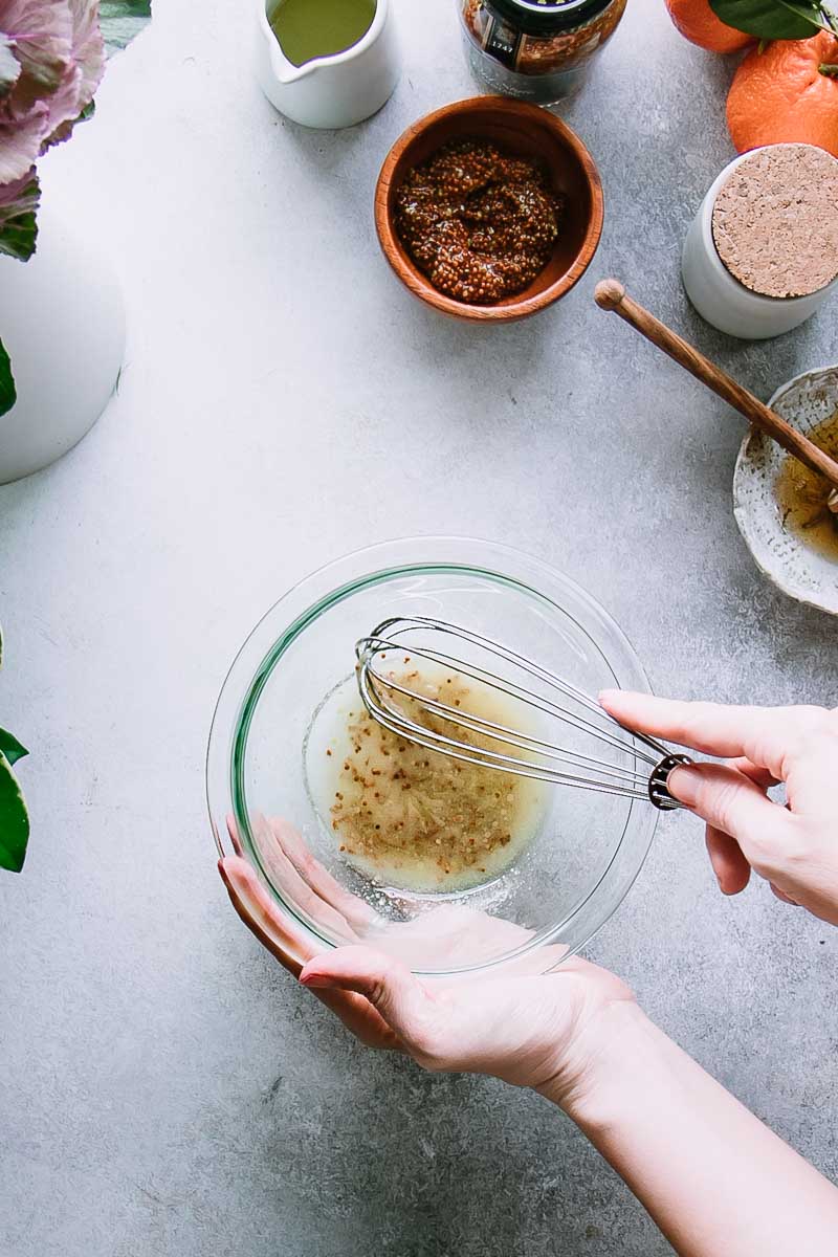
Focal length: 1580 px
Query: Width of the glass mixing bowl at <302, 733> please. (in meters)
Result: approximately 0.207 meters
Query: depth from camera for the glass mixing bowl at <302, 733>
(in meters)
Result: approximately 0.731 meters
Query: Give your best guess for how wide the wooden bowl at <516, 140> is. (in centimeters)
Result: approximately 10.4 centimeters
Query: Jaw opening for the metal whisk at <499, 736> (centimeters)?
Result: approximately 5.2 centimeters
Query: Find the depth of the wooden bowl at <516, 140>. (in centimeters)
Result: approximately 74.4 centimeters
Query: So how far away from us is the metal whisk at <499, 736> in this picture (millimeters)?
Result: approximately 656 millimeters
